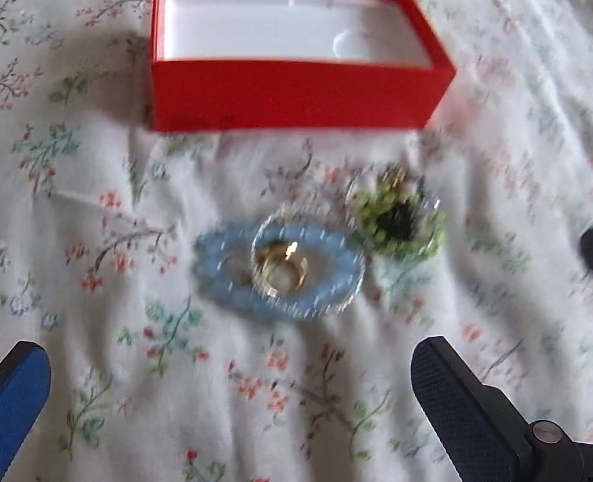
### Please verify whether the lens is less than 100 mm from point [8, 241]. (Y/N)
N

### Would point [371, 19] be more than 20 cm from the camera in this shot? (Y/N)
Y

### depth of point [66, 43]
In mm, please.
I'd estimate 251 mm.

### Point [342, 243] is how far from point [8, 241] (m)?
It comes to 0.199 m.

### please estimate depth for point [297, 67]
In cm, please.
It's roughly 21.9 cm from the lens.

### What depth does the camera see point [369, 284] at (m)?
It's 0.244 m away.

